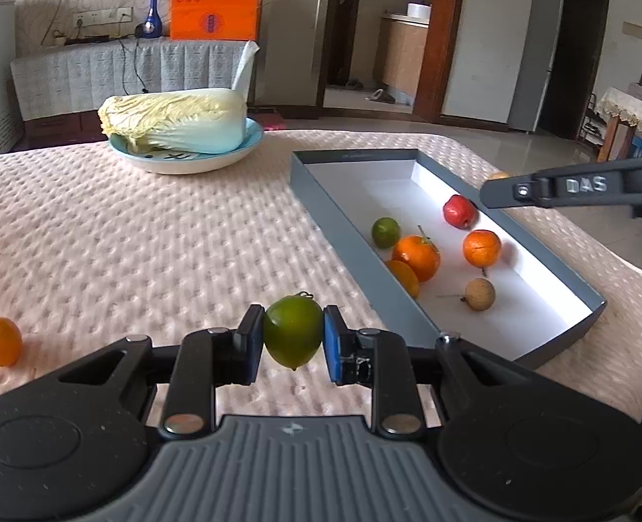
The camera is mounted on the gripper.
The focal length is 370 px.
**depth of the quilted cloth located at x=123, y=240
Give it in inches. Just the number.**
11.5

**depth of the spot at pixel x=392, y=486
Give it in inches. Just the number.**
1.9

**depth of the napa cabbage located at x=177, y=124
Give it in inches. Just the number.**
15.4

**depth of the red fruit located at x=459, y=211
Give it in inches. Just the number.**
14.3

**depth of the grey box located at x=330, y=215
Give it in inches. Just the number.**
12.3

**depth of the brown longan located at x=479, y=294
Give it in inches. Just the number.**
10.5

